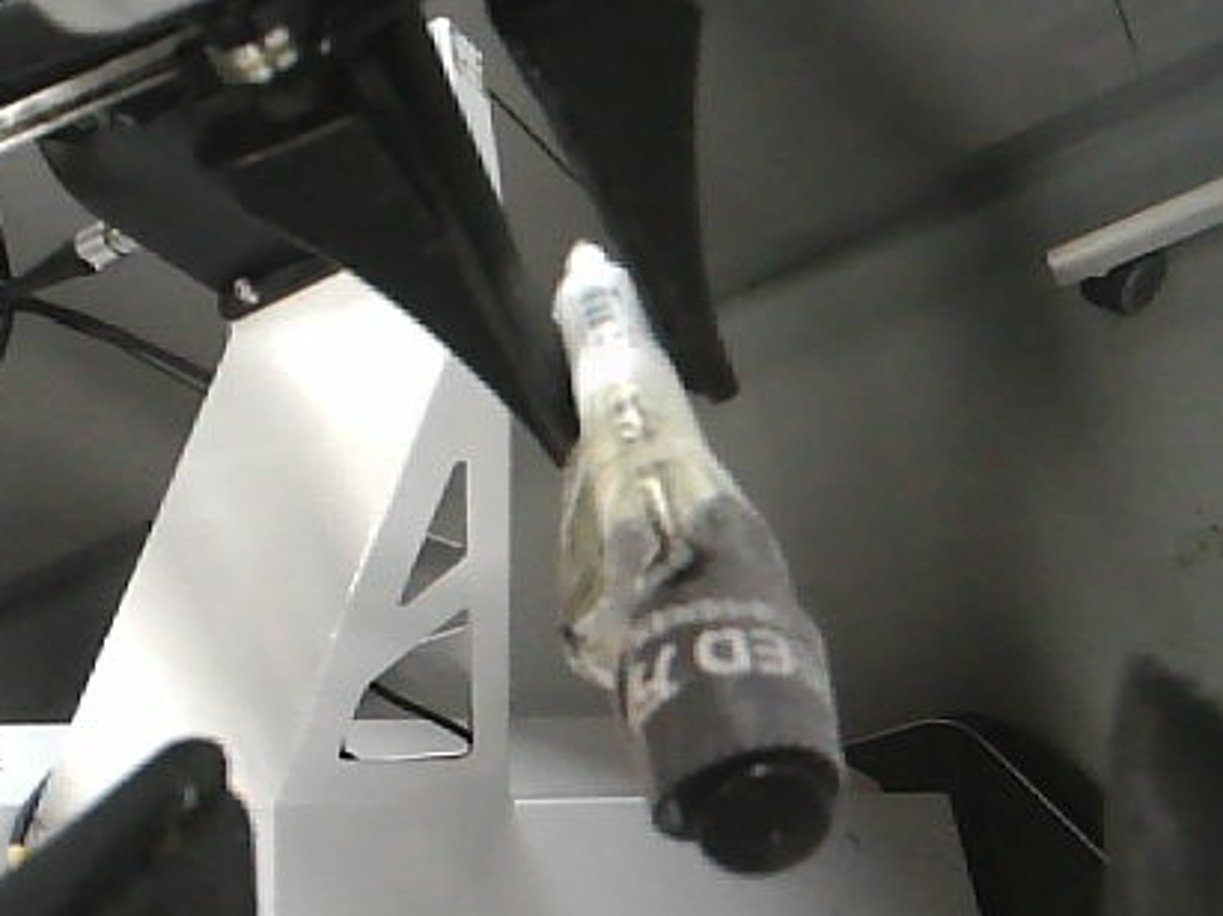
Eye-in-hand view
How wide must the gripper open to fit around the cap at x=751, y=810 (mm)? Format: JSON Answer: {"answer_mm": 14}
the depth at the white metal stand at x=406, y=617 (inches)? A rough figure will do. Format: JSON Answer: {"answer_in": 21}
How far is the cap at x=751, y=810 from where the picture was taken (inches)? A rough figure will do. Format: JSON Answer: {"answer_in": 5}
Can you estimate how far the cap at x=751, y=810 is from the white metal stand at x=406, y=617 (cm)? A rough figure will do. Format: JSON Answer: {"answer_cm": 41}
